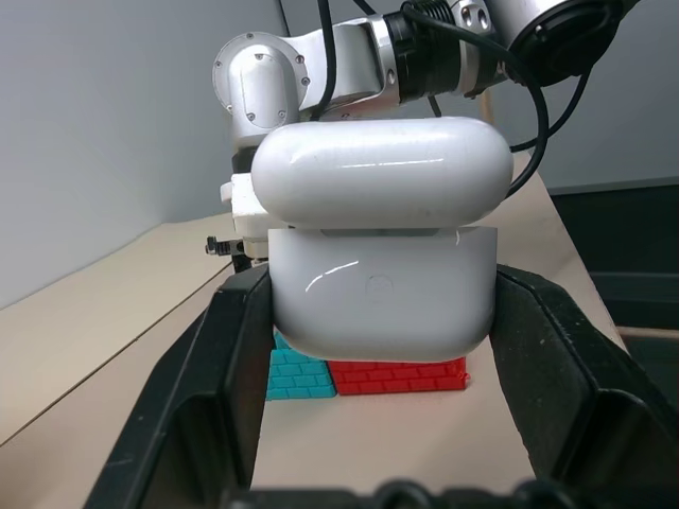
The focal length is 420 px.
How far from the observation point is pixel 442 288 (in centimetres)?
8.6

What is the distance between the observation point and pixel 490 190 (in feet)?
0.252

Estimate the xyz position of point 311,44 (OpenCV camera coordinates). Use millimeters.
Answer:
(-17, -130, 254)

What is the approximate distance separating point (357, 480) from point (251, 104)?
8.00 inches

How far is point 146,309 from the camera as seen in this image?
441mm

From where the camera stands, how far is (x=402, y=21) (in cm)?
26.0

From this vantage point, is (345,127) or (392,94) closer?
(345,127)

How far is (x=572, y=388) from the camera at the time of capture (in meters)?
0.062

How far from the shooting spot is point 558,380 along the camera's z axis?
2.58 inches

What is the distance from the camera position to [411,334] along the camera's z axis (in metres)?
0.088

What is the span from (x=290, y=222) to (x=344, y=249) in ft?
0.042

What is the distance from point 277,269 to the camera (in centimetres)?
9.3

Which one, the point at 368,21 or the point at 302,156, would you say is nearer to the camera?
the point at 302,156

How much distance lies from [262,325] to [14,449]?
0.286 meters

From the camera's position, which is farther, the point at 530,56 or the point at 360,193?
the point at 530,56

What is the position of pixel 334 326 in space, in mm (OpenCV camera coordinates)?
(-1, 15, 90)

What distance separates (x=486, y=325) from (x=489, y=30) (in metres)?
0.242
